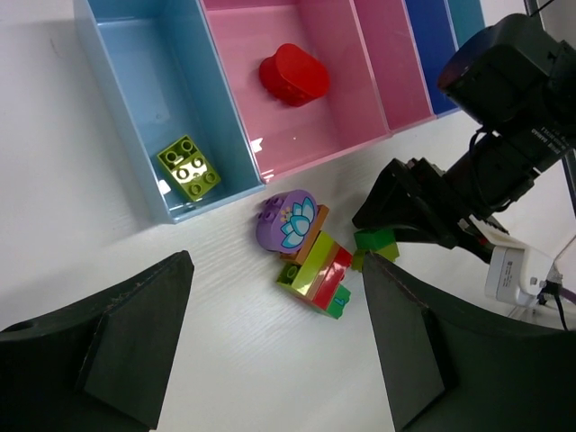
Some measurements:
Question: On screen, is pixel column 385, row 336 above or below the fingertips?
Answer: below

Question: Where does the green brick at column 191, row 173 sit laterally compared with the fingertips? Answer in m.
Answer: 0.074 m to the left

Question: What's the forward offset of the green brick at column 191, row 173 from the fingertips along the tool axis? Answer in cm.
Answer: 13.2 cm

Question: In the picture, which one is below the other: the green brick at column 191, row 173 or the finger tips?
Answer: the finger tips

